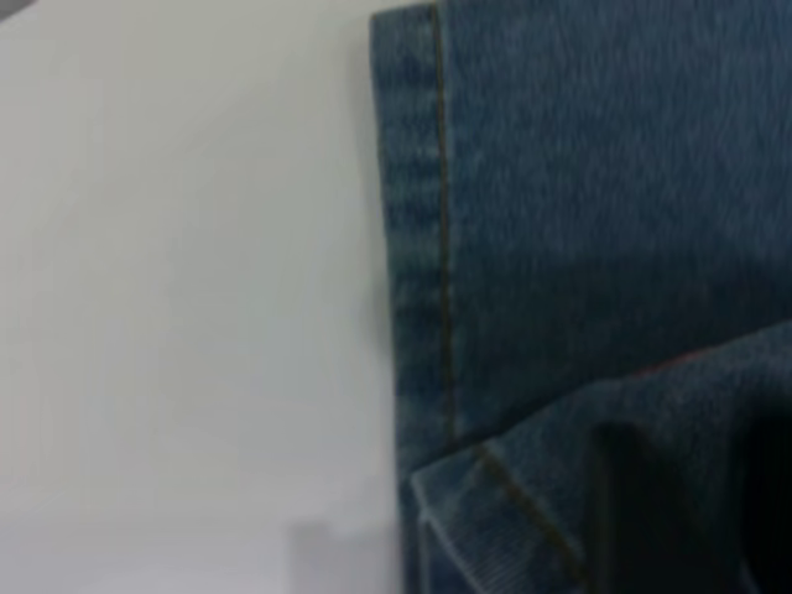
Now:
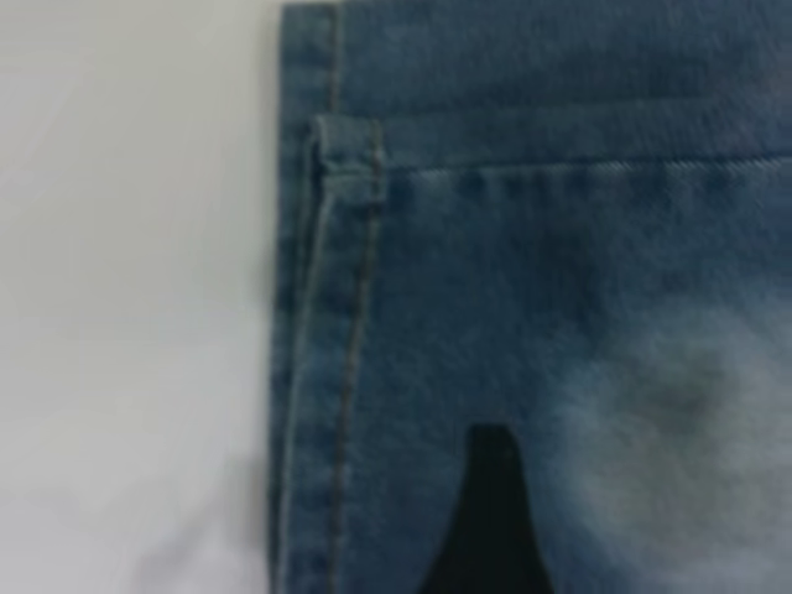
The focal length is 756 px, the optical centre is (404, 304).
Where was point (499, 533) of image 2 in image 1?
on the gripper
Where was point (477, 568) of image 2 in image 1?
on the gripper
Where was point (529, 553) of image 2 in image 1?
on the gripper
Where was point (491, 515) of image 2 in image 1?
on the gripper
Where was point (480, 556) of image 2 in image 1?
on the gripper
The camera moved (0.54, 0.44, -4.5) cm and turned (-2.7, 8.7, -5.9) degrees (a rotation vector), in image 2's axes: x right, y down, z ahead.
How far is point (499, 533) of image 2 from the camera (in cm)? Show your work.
In image 1: it moves with the camera, so can't triangulate
Estimated depth ≈ 9.3 cm
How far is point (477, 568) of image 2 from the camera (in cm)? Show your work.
In image 1: it moves with the camera, so can't triangulate
Estimated depth ≈ 8.6 cm
